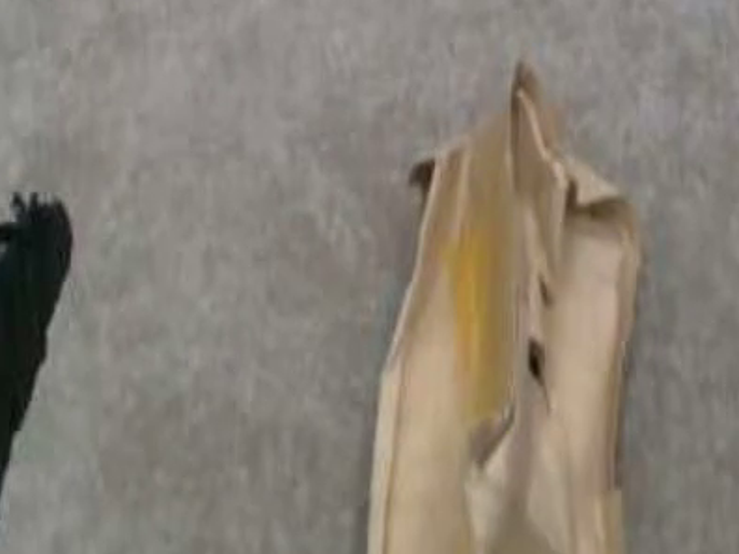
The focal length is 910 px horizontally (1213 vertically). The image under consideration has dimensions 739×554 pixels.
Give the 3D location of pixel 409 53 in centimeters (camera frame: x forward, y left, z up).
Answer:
(45.3, -2.0, 8.4)

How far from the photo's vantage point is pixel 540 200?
1.046 feet

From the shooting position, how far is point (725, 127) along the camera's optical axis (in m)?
0.396

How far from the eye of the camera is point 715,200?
1.236ft

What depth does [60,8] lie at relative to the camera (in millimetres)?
515

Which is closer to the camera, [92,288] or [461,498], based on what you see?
[461,498]

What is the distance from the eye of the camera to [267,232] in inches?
15.95

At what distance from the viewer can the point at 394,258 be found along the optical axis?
1.270ft

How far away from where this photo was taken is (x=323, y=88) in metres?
0.447

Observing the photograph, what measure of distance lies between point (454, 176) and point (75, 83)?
242 millimetres

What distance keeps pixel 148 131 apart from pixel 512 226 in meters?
0.212

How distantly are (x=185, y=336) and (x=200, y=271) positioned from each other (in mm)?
27

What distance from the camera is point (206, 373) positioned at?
369 millimetres

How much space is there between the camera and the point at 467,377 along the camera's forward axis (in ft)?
1.000

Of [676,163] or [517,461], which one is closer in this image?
[517,461]

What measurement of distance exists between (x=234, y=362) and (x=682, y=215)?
0.190m

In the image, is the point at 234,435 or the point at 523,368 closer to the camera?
the point at 523,368

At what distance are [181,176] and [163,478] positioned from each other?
12.6 centimetres

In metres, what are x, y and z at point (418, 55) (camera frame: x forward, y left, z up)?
(0.450, -0.024, 0.083)

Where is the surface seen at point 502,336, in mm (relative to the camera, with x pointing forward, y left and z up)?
(302, -44, -15)

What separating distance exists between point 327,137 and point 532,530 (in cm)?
20.8
